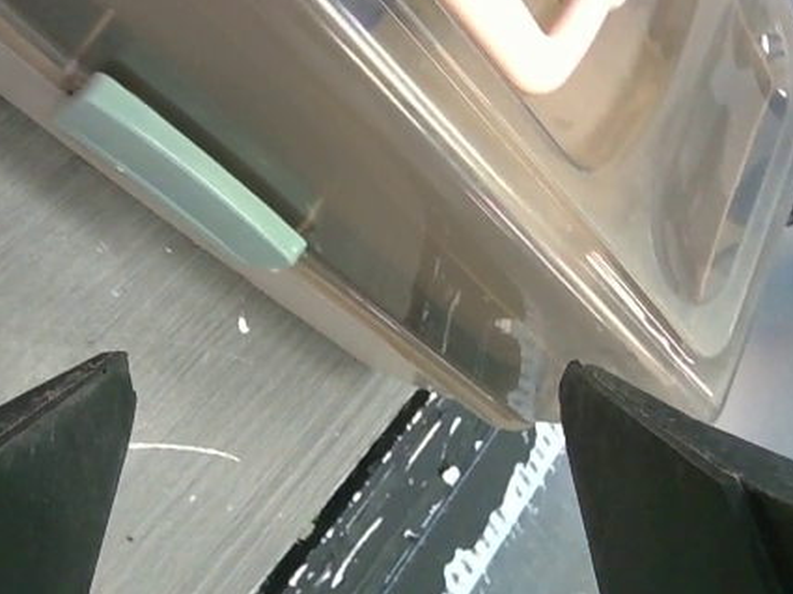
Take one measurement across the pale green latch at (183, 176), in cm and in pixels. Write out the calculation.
True size: about 8.8 cm
Edges: (74, 93), (295, 262)
Apparent size = sqrt((295 - 74)^2 + (262 - 93)^2) = 278 px
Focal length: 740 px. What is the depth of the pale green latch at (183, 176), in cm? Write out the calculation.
Depth = focal length * true size / apparent size = 740 * 8.8 / 278 = 23.4 cm
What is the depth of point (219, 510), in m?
0.388
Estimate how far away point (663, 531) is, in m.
0.101
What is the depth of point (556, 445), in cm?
55.0
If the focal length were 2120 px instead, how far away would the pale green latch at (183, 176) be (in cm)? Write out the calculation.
Depth = focal length * true size / apparent size = 2120 * 8.8 / 278 = 67.1 cm
